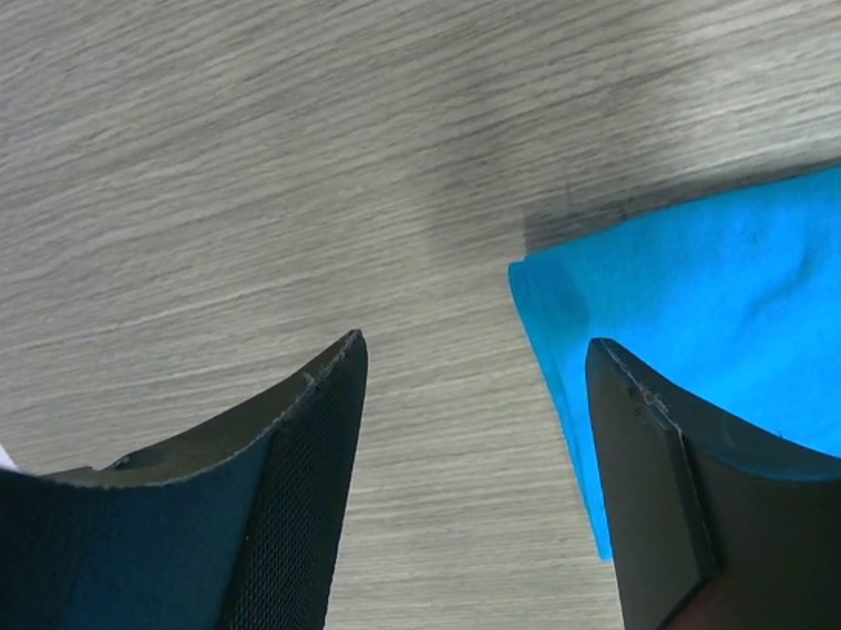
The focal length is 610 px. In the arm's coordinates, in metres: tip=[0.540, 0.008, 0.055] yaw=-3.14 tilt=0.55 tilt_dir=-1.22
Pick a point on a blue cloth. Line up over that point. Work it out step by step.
Blue cloth: at (812, 302)
Going straight down, the gripper lands at: (505, 292)
Error right in the image ≈ 0.085 m
Error up in the image ≈ 0.004 m
Image right, in the arm's axes = (cos(yaw), sin(yaw)) = (cos(-3.14), sin(-3.14)) = (-1.000, -0.002)
Image up, in the arm's axes = (-sin(yaw), cos(yaw)) = (0.002, -1.000)
Move = error right × image right + error up × image up = 0.085 × (-1.000, -0.002) + 0.004 × (0.002, -1.000) = (-0.085, -0.004) m
Target = tip + move = (0.540, 0.008) + (-0.085, -0.004) = (0.455, 0.004) m
Distance to move = √((-0.085)² + (-0.004)²) = 0.085 m
Lined up to begin with (within 0.02 m)? 0.085 ≥ 0.02, so no
